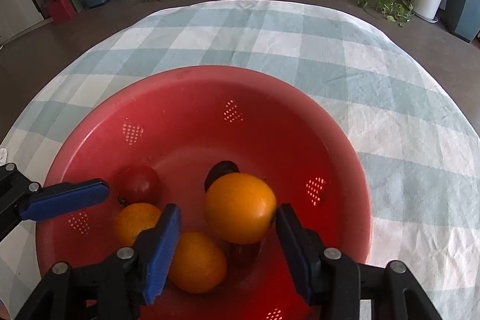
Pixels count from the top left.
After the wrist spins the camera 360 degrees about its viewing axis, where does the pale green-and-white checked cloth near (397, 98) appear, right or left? right
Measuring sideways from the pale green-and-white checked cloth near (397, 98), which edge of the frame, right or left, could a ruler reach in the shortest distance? right
